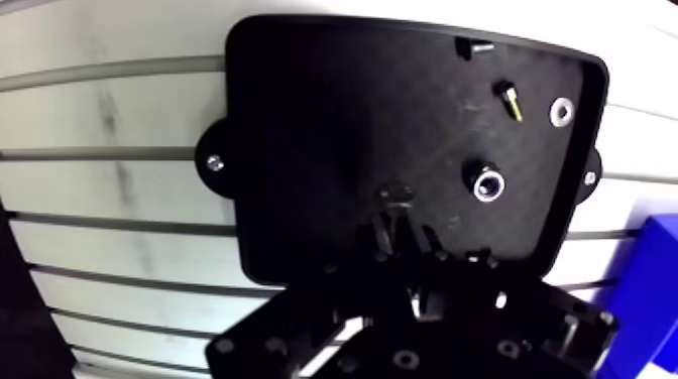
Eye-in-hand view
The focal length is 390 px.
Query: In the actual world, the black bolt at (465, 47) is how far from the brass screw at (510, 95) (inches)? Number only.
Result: 1.3
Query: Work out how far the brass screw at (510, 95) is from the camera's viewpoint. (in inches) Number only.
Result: 6.9
